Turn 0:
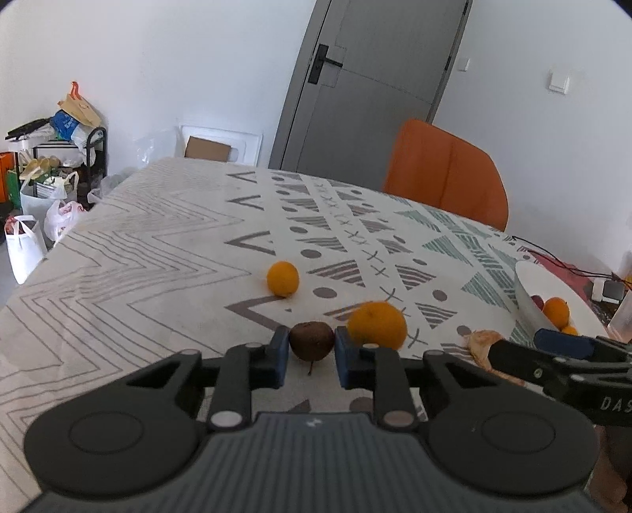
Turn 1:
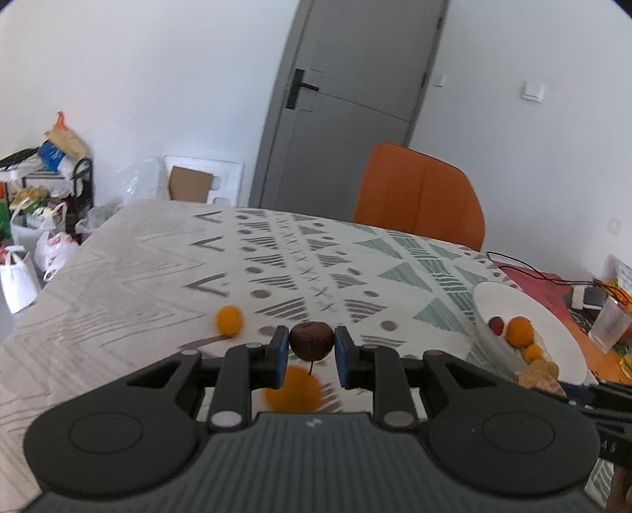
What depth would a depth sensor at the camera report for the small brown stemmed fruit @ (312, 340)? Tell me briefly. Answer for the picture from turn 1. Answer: Looks like 5.3 in.
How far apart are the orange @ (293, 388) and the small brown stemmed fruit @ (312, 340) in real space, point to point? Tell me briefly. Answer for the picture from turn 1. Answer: Best guess: 2.3 in.
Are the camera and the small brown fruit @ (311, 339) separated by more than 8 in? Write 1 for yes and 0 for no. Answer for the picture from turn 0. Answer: 0
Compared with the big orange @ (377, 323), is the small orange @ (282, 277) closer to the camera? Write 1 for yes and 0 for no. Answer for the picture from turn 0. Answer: 0
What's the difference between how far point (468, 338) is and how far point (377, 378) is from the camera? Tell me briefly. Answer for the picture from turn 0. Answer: Roughly 5.9 in farther from the camera.
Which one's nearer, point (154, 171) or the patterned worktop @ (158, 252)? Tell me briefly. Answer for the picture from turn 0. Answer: The patterned worktop @ (158, 252), I think.
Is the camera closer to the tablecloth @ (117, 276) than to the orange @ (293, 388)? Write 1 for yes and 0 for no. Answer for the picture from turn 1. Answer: 0
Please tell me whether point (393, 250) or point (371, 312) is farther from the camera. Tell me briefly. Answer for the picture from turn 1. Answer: The more distant is point (393, 250).
